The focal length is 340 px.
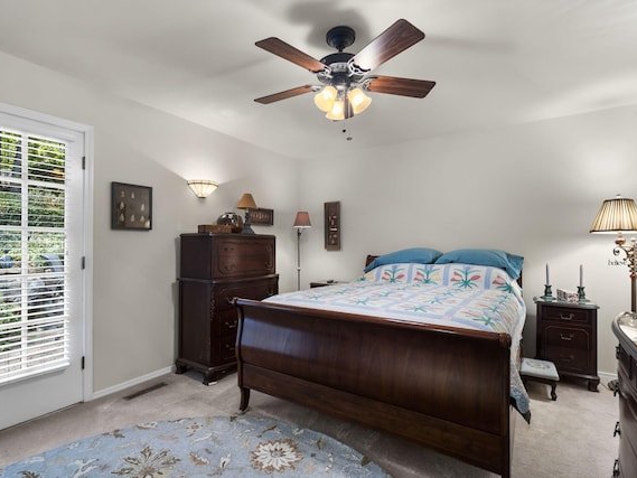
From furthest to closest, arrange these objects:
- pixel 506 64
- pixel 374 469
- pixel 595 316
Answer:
pixel 595 316 → pixel 506 64 → pixel 374 469

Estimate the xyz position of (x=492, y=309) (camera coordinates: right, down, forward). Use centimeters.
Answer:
(111, 45, 223)

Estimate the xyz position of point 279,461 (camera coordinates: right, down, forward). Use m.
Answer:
(-0.23, 1.28, 1.95)

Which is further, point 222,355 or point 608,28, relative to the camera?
point 222,355

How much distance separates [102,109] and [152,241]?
1.20 meters

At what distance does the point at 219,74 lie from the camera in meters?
2.58

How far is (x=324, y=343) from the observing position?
7.08 feet

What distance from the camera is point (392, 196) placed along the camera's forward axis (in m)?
4.44

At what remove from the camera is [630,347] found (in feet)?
3.83

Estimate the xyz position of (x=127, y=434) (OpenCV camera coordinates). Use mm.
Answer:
(-1252, 1280, 2201)

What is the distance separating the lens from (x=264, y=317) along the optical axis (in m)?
2.46

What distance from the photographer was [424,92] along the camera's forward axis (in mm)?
2113

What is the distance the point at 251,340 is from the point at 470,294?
69.0 inches

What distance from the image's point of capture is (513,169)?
3.73 meters

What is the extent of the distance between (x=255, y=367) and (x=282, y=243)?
2.52 m

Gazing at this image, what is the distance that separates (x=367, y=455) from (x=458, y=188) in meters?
3.03

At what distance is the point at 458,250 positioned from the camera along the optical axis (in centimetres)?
385

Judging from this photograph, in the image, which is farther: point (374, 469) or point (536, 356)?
point (536, 356)

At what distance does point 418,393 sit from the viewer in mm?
1818

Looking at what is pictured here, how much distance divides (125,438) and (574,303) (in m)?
3.74

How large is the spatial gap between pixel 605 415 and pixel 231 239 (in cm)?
330

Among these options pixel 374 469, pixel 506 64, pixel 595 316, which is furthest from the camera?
pixel 595 316
